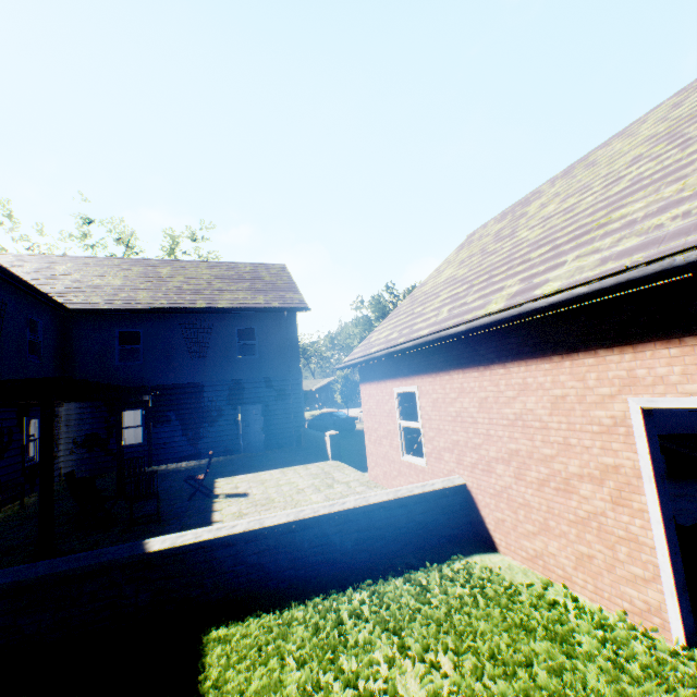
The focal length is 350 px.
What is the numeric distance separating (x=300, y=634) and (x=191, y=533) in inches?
71.3

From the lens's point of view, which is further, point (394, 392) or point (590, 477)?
point (394, 392)

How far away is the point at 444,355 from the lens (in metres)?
6.14

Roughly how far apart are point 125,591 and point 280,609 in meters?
1.80

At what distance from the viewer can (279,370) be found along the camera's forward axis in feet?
57.4

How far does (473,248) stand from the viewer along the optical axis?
386 inches

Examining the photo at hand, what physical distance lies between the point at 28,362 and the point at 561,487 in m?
15.6

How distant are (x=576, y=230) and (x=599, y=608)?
4526 mm

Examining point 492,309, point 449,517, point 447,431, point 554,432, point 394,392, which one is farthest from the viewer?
point 394,392

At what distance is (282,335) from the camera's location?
1780 cm

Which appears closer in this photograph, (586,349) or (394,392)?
(586,349)

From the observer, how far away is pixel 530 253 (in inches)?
217

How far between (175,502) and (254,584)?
18.5ft

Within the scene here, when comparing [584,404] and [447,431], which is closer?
[584,404]

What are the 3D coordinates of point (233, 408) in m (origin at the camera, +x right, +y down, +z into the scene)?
(-5.43, 2.86, 16.48)

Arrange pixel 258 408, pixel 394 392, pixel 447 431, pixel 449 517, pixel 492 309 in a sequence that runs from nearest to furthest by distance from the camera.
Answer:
1. pixel 492 309
2. pixel 449 517
3. pixel 447 431
4. pixel 394 392
5. pixel 258 408

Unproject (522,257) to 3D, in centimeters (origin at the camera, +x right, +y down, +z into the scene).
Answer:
(283, -148, 567)

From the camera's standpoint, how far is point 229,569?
4426 mm

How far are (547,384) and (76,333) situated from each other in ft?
57.6

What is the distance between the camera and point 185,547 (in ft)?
14.0

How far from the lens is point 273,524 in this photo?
466cm

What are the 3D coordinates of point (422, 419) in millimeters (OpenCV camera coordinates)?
(1463, 1420, 6938)

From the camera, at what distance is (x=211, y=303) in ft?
55.6
